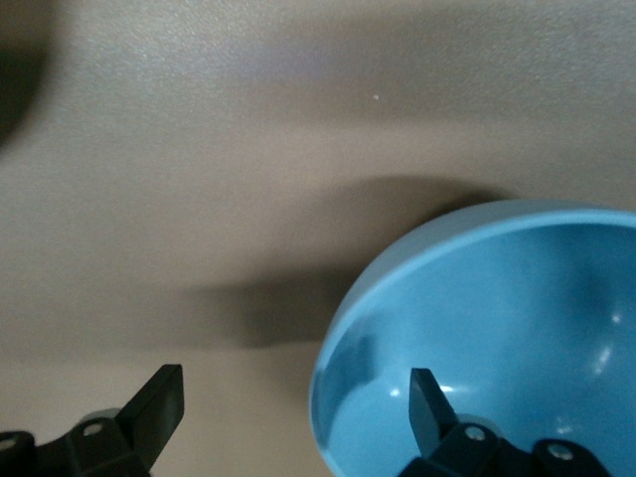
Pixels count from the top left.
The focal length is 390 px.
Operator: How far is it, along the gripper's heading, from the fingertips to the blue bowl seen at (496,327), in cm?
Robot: The blue bowl seen at (496,327): 0.7 cm.
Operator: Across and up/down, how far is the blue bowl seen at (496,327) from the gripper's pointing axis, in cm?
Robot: Move 8.7 cm to the right and 2.4 cm up.
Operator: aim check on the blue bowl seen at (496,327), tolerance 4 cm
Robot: no
